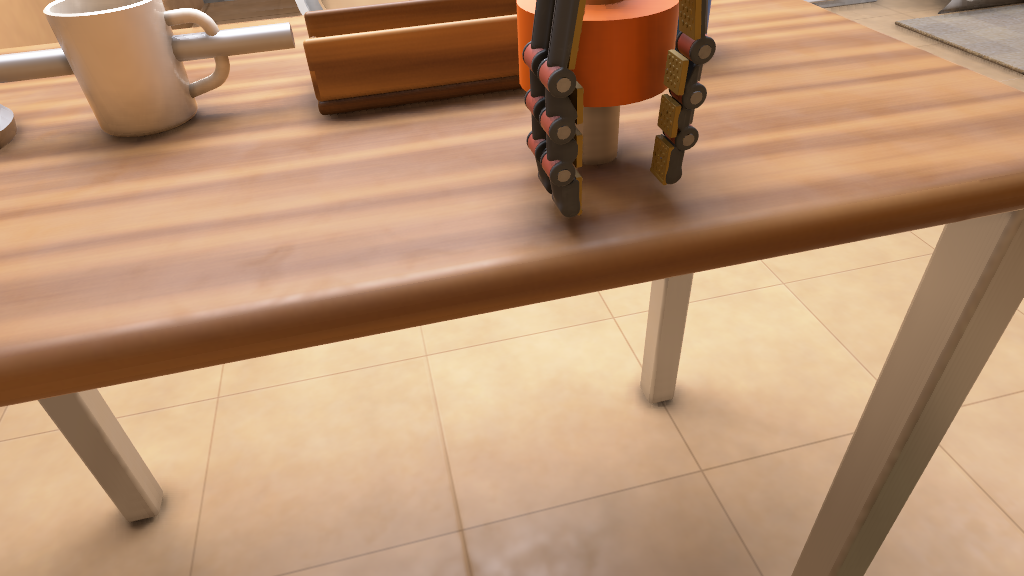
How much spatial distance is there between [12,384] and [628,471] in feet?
3.372

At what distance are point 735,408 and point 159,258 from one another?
1159 millimetres

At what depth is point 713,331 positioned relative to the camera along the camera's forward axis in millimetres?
1476

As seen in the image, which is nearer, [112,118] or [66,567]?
[112,118]

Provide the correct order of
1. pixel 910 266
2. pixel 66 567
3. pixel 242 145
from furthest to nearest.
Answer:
1. pixel 910 266
2. pixel 66 567
3. pixel 242 145

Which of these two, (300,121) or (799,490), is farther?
(799,490)

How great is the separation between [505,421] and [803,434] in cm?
57.8

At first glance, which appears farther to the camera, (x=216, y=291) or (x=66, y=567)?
(x=66, y=567)

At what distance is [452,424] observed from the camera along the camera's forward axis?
1295 millimetres

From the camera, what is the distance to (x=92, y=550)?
111.2cm

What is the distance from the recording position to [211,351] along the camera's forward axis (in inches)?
13.26

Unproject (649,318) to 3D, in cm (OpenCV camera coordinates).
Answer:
(26.1, 5.8, 121.8)

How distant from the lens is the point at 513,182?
43.1 cm

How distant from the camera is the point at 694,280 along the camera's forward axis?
1.628 m

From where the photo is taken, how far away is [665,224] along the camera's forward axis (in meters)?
0.382

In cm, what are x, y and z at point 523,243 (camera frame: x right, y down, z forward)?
(0.7, -2.6, 37.3)

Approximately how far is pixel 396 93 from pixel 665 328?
0.786m

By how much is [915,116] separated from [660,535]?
81.6cm

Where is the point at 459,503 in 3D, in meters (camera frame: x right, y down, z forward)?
(-0.094, 0.387, 1.152)

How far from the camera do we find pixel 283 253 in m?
0.377

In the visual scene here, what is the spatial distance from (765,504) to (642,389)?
1.047ft

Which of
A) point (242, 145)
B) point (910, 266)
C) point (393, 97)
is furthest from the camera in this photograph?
point (910, 266)

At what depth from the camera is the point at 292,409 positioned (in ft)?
4.418
